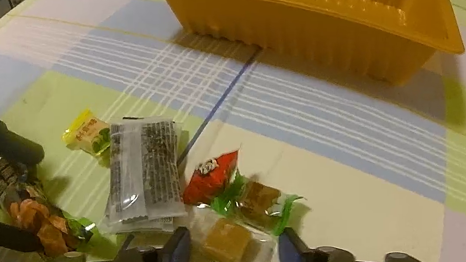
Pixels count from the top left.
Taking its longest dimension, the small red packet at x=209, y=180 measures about 3cm.
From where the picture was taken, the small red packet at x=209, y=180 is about 17cm away.
